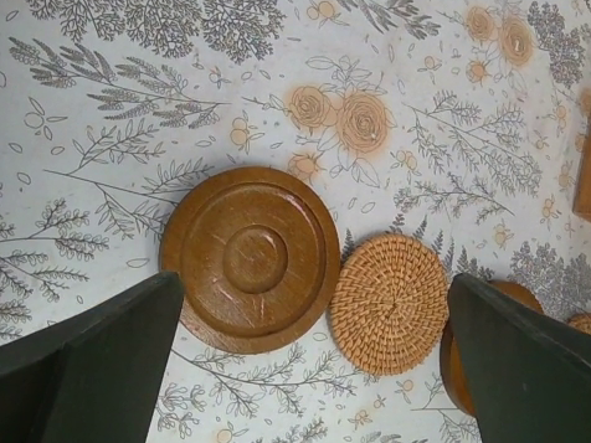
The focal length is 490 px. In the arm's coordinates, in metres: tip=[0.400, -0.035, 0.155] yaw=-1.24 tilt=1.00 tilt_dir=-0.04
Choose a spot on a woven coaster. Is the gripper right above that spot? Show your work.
Woven coaster: at (390, 295)
Spot straight below the gripper: (198, 259)
Error right in the image ~ 0.132 m
Error up in the image ~ -0.027 m
Image right, in the arm's axes = (cos(yaw), sin(yaw)) = (cos(-1.24), sin(-1.24)) = (0.325, -0.946)
Image up, in the arm's axes = (-sin(yaw), cos(yaw)) = (0.946, 0.325)
Move = error right * image right + error up * image up = 0.132 * (0.325, -0.946) + (-0.027) * (0.946, 0.325) = (0.017, -0.134) m
Target = tip + move = (0.400, -0.035) + (0.017, -0.134) = (0.417, -0.169) m
Length of the move = sqrt(0.017**2 + (-0.134)**2) = 0.135 m
Lined up (within 0.02 m)? 0.135 >= 0.02, so no
